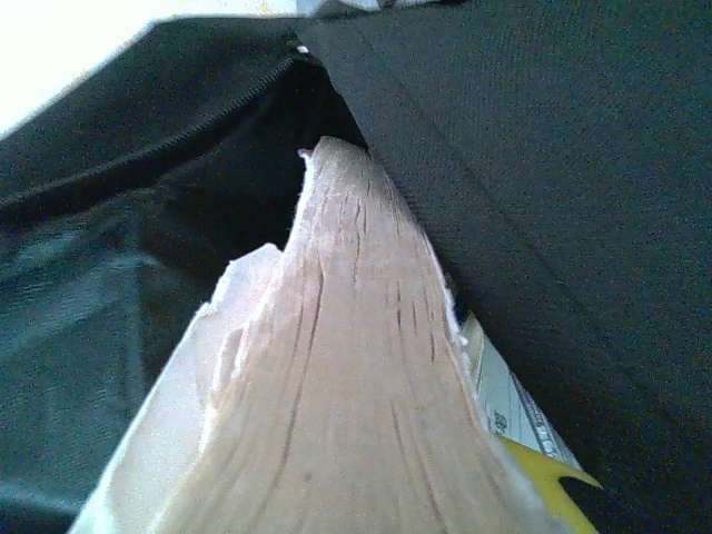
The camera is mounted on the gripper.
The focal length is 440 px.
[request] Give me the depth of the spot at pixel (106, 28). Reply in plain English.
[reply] Depth: 59.1 centimeters.
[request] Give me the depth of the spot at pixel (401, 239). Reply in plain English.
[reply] Depth: 8.7 centimeters.
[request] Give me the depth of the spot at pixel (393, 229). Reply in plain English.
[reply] Depth: 8.9 centimeters.
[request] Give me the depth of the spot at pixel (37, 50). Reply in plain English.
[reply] Depth: 55.8 centimeters.
